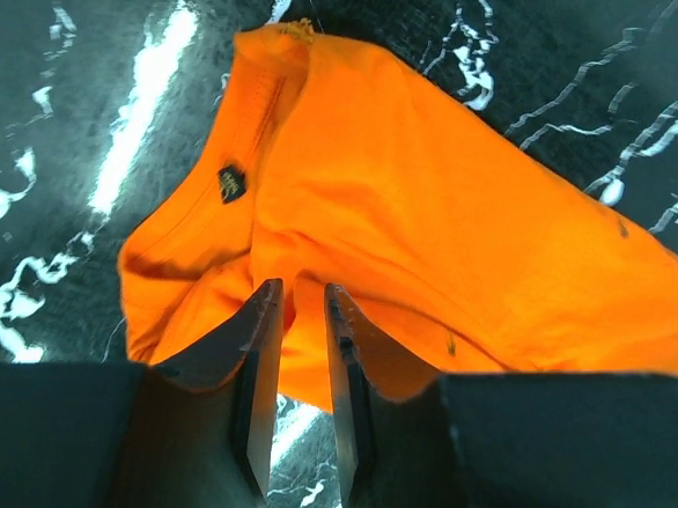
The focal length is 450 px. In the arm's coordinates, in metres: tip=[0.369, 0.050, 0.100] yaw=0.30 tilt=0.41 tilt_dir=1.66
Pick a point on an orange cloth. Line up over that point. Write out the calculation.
Orange cloth: pixel (385, 194)
Going straight down, the gripper lands at: (291, 208)
Error right in the image ≈ 0.044 m
Error up in the image ≈ 0.005 m
Image right, in the arm's axes = (cos(yaw), sin(yaw)) = (cos(0.30), sin(0.30)) = (0.955, 0.296)
Image up, in the arm's axes = (-sin(yaw), cos(yaw)) = (-0.296, 0.955)
Move = error right × image right + error up × image up = 0.044 × (0.955, 0.296) + 0.005 × (-0.296, 0.955) = (0.041, 0.018) m
Target = tip + move = (0.369, 0.050) + (0.041, 0.018) = (0.410, 0.068) m
Distance to move = √(0.041² + 0.018²) = 0.045 m
Lined up to begin with (within 0.02 m)? 0.045 ≥ 0.02, so no
